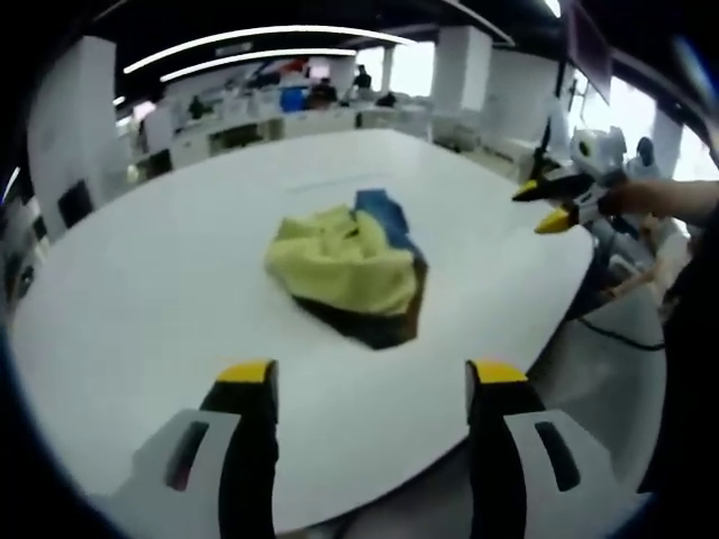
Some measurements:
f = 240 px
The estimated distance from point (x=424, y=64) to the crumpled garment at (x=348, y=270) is 671.3 centimeters.
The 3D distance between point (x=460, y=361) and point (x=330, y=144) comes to 91.5 centimeters.
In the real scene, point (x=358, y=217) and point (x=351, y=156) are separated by 53.0 centimeters, point to point.
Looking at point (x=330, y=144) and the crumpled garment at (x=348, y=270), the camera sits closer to the crumpled garment at (x=348, y=270).
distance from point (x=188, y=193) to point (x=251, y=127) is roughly 270.0 centimeters
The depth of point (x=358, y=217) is 33.1 centimeters.
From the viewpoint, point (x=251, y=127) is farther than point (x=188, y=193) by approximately 195.6 centimeters.
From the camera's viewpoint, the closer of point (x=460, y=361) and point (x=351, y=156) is point (x=460, y=361).
